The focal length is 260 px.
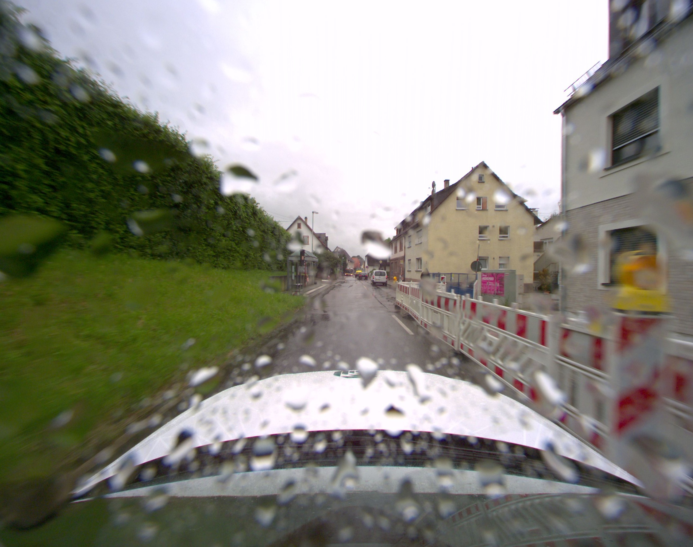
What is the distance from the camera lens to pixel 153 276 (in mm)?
6266

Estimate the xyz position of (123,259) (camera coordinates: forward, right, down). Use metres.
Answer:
(6.07, -5.33, -0.29)

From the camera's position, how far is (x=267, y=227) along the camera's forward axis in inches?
736

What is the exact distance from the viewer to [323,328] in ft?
23.2

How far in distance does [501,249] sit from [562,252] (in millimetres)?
18293

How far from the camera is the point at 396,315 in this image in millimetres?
9115

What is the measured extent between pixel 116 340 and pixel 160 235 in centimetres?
563

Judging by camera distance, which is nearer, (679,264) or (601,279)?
(679,264)

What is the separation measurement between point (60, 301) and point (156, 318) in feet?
4.17

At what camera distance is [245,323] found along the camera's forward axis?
6.32 m

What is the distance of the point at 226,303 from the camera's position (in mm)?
7384

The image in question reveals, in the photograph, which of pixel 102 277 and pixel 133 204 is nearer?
pixel 102 277

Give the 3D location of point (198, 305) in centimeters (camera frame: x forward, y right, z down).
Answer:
(636, -374, 81)

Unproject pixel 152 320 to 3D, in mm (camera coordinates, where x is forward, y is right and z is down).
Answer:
(4527, -3472, 844)

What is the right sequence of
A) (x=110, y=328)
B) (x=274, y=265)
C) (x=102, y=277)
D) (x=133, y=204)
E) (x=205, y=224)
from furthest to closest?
(x=274, y=265) → (x=205, y=224) → (x=133, y=204) → (x=102, y=277) → (x=110, y=328)

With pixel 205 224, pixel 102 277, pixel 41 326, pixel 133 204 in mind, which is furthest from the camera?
pixel 205 224

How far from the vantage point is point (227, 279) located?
928 cm

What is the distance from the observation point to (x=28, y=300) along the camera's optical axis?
11.7ft

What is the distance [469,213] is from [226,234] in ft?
68.8

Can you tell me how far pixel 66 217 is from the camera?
5667mm

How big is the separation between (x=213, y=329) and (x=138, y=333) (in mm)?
1350

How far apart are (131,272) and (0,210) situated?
6.69 feet

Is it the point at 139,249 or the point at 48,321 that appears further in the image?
the point at 139,249
